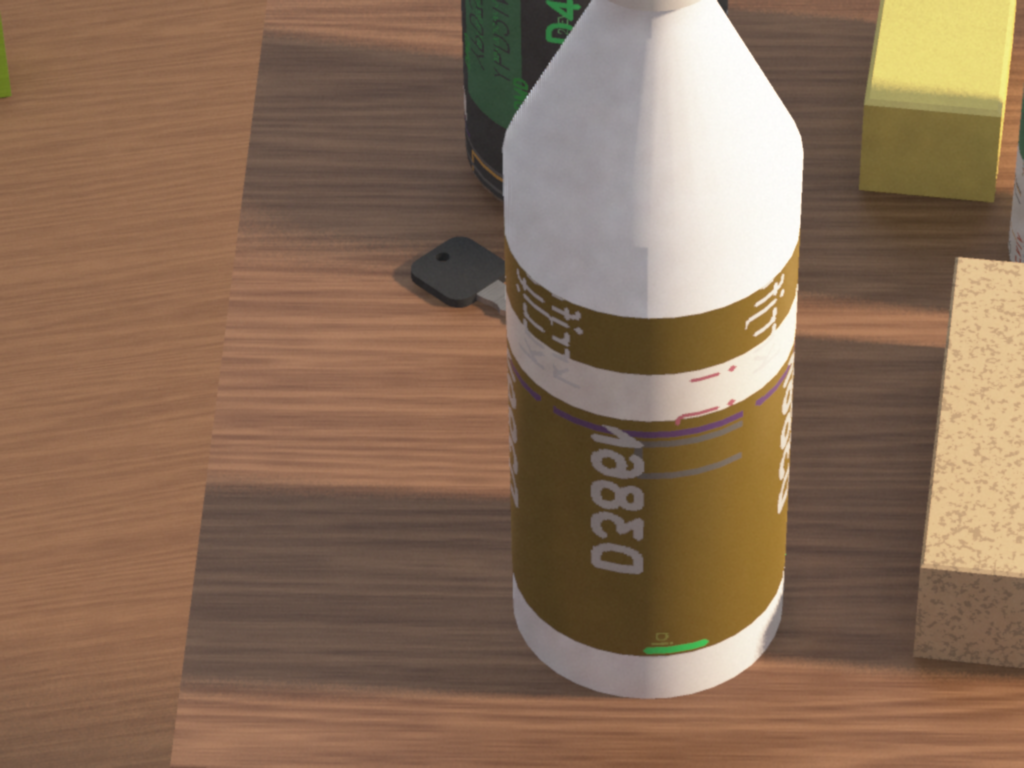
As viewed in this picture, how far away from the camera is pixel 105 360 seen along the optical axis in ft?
7.02

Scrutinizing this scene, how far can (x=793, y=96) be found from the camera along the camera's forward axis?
1.10 metres

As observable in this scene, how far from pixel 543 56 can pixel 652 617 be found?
0.18m

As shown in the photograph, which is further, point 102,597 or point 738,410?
point 102,597

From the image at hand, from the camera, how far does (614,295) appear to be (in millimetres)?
840

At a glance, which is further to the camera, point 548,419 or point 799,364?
point 799,364

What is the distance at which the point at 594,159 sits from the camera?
2.712ft

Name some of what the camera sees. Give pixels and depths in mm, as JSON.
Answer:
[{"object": "block", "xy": [937, 98], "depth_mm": 1047}]

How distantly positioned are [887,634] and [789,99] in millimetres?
217

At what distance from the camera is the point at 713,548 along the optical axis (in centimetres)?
89.5

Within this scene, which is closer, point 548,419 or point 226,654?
point 548,419

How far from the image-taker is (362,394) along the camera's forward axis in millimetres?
1010

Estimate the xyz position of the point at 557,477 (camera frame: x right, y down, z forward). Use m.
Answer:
(0.011, 0.022, 0.887)

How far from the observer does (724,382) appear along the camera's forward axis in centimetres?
86.1

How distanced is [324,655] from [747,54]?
0.655 ft

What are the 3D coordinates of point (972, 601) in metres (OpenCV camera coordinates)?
(0.112, 0.053, 0.918)

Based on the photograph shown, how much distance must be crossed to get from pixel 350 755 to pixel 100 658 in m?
1.07

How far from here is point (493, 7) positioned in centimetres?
101.7
